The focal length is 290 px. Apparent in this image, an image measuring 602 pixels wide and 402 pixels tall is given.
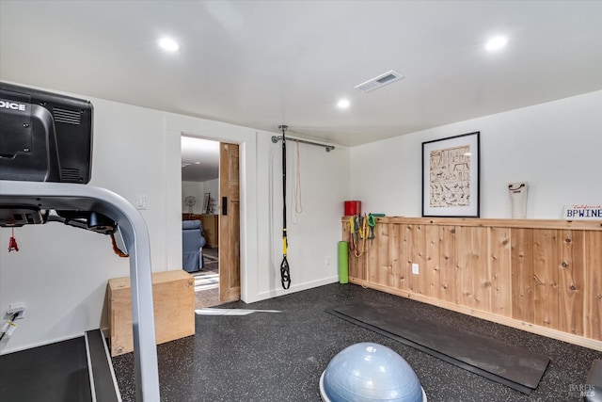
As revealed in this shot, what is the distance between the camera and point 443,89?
255 centimetres

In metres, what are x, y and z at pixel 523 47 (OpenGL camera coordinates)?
(1.45, 1.00, -1.87)

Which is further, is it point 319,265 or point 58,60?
point 319,265

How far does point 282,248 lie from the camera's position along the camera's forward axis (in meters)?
3.99

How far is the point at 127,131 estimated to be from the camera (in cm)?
286

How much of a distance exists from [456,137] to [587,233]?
1.57 meters

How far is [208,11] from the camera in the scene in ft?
5.02

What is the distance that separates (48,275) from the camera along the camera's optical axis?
8.15ft

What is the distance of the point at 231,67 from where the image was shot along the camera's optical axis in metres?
2.13

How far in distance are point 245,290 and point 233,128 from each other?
2.05 meters

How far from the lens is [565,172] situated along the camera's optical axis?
2.71 metres

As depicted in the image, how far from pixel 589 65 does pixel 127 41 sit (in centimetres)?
321

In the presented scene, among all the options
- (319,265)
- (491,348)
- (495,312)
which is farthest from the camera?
(319,265)

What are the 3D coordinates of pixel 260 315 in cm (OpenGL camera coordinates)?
(-46, -128, -319)

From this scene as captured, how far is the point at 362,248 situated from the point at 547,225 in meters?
2.26

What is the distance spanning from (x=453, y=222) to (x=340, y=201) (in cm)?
179

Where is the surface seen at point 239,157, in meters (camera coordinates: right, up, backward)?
(-0.82, 0.58, -3.82)

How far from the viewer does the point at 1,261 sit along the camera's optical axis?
2.33 metres

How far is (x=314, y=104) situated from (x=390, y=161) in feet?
6.11

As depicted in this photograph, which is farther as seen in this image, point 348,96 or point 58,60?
point 348,96

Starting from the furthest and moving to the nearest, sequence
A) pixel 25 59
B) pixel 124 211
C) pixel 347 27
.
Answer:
pixel 25 59 > pixel 347 27 > pixel 124 211

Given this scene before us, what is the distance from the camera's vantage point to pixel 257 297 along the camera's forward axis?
12.2 feet
